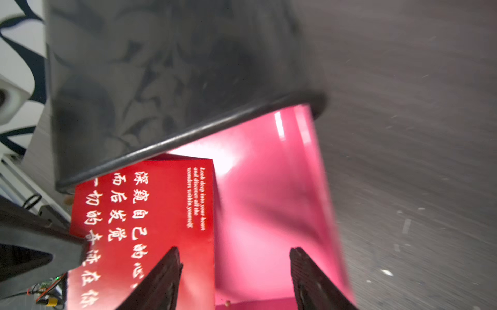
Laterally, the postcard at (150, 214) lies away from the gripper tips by 3 inches left.
